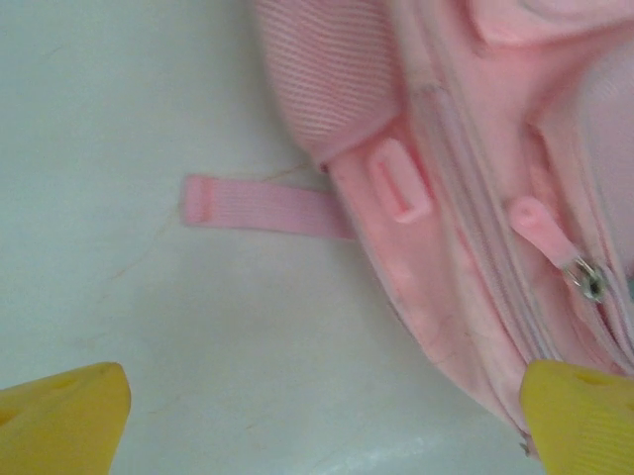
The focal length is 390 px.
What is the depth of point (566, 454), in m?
0.08
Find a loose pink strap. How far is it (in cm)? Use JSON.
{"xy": [260, 209], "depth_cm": 21.4}
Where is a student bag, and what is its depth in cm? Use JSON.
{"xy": [475, 198], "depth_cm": 15.4}
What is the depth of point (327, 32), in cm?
16.8
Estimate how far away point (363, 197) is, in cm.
19.2
